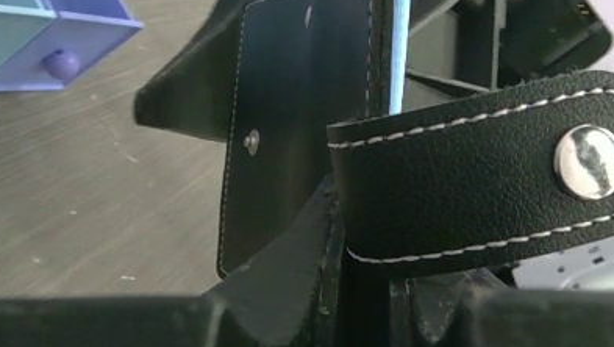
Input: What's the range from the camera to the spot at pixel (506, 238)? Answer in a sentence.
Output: The z-distance from the camera to the spot at pixel (506, 238) is 8.2 centimetres.
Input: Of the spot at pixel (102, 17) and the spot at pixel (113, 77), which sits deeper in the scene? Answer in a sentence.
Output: Between the spot at pixel (102, 17) and the spot at pixel (113, 77), the object deeper in the scene is the spot at pixel (113, 77).
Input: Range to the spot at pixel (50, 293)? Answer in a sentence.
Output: The camera is separated from the spot at pixel (50, 293) by 37.8 centimetres.
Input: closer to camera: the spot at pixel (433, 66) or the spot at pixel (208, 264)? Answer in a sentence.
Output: In the depth comparison of the spot at pixel (433, 66) and the spot at pixel (208, 264), the closer one is the spot at pixel (433, 66).
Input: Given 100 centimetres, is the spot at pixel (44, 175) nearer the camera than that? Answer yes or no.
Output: yes
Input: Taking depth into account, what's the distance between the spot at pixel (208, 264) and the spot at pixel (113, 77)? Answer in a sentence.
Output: In the real scene, the spot at pixel (208, 264) and the spot at pixel (113, 77) are separated by 15.7 centimetres, point to point.
